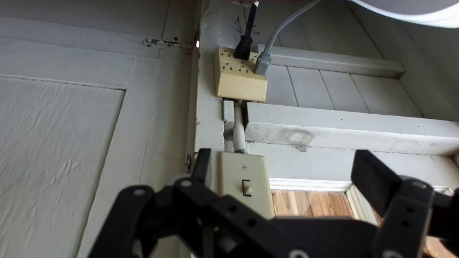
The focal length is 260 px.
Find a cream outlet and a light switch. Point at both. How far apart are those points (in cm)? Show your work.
Cream outlet: pixel (242, 85), depth: about 44.0 cm
Light switch: pixel (244, 175), depth: about 35.0 cm
Offset across the image: about 13.4 cm
Depth offset = 44.0 - 35.0 = 9.0 cm
Straight-line distance = sqrt(offset across the image^2 + depth offset^2) = sqrt(13.4^2 + 9.0^2) = 16.1 cm
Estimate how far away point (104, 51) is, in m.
0.543
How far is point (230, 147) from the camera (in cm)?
42.7
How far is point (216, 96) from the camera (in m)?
0.443
